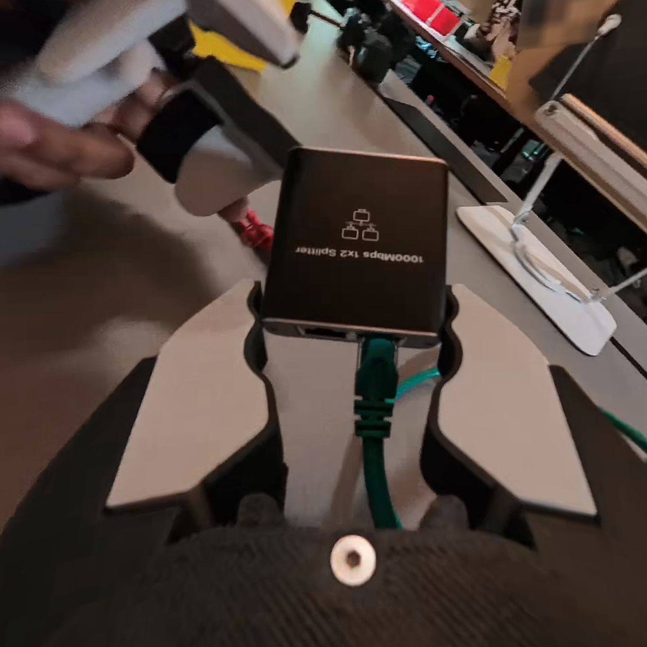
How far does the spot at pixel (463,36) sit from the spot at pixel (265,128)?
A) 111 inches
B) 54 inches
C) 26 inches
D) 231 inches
A
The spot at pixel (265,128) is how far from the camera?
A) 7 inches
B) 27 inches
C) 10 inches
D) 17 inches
A
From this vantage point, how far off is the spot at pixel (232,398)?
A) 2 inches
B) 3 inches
B
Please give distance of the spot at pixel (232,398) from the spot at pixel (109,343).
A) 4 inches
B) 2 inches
A
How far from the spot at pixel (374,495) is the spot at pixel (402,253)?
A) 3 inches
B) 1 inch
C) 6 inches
A
